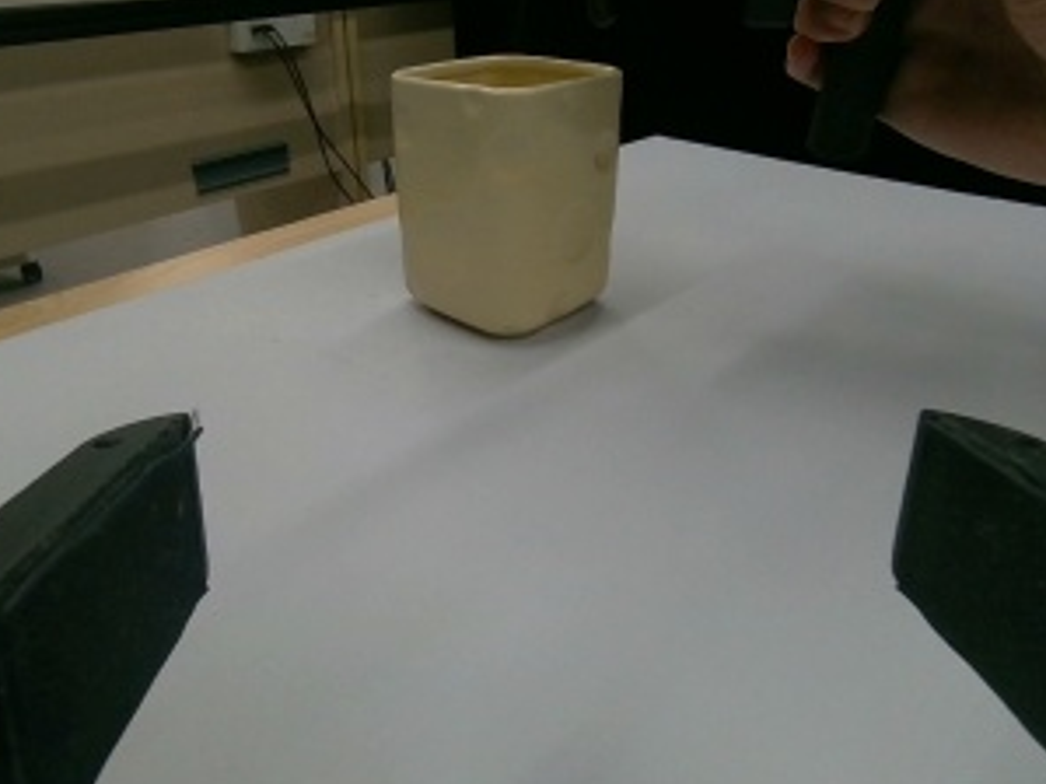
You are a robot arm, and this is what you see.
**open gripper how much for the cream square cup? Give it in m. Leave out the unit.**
0.098

